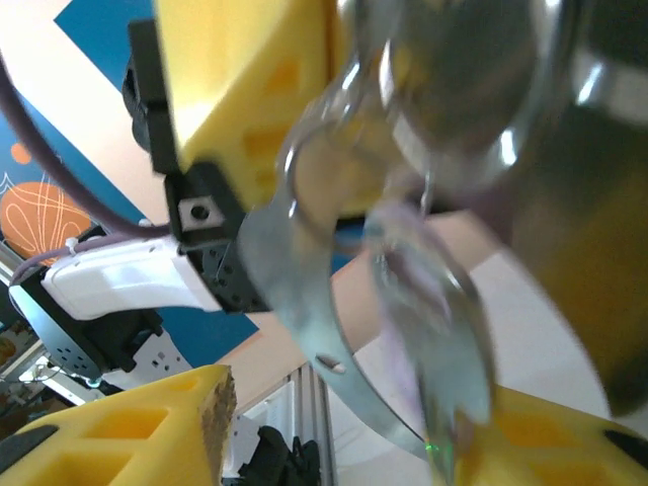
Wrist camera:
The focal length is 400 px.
(1) Can you tell how far the spot at (132, 26) is from the camera?
Solution: The spot at (132, 26) sits about 11.2 cm away.
(2) Can you tell how far the spot at (507, 412) is from the camera?
Solution: The spot at (507, 412) sits about 7.1 cm away.
(3) Can you tell how far the spot at (48, 298) is from the camera?
Solution: The spot at (48, 298) sits about 34.0 cm away.
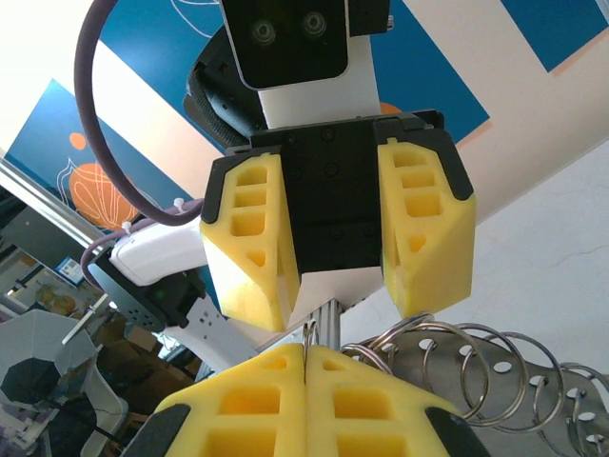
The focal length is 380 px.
(4) Can you tell how far the spot at (194, 347) is from the camera?
Solution: The spot at (194, 347) sits about 50.5 cm away.
(5) Can you tell how far the spot at (81, 390) is from the camera?
Solution: The spot at (81, 390) sits about 253.9 cm away.
(6) Can you tell how far the spot at (409, 62) is from the camera?
Solution: The spot at (409, 62) sits about 63.6 cm away.
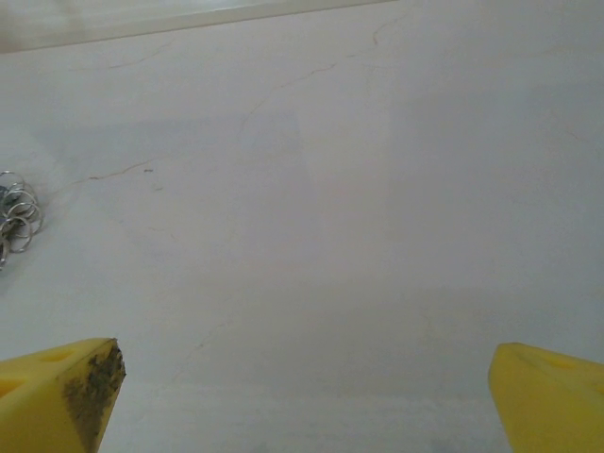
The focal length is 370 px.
(7) Can you tell how far the spot at (296, 230) is from the camera?
Solution: The spot at (296, 230) sits about 21.0 cm away.
(8) Can you tell how far the spot at (373, 385) is from the camera?
Solution: The spot at (373, 385) sits about 15.3 cm away.
(9) Can you tell how far the spot at (74, 407) is from the camera?
Solution: The spot at (74, 407) sits about 7.7 cm away.
